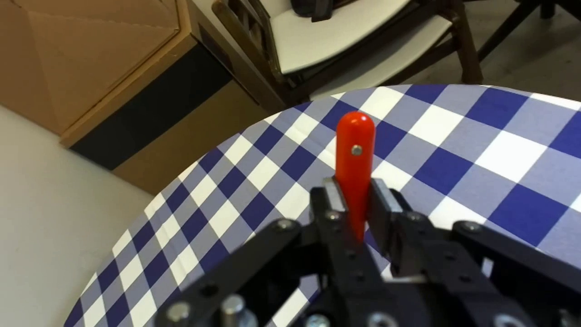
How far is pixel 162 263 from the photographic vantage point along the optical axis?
1.709 ft

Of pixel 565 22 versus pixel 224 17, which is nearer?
pixel 224 17

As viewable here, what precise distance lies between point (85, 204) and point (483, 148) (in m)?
1.084

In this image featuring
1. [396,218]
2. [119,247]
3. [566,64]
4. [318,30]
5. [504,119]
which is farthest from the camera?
[566,64]

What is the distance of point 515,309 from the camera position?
0.077m

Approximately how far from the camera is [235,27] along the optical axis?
2.890ft

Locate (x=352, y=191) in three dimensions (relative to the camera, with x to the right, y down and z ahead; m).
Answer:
(0.030, 0.014, 0.160)

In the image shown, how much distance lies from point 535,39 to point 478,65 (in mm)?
354

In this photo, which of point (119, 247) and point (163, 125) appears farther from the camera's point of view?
point (163, 125)

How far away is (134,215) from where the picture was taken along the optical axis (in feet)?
3.890

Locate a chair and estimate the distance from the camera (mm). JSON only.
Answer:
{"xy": [336, 36], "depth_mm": 894}

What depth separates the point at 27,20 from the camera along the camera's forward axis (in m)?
0.885

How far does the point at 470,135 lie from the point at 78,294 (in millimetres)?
922

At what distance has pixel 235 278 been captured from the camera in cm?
9.2

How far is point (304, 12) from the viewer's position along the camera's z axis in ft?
3.469

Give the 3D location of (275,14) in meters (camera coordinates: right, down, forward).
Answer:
(-0.053, -0.540, 1.206)

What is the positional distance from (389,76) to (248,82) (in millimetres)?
460

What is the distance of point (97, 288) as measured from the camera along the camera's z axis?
1.899 feet
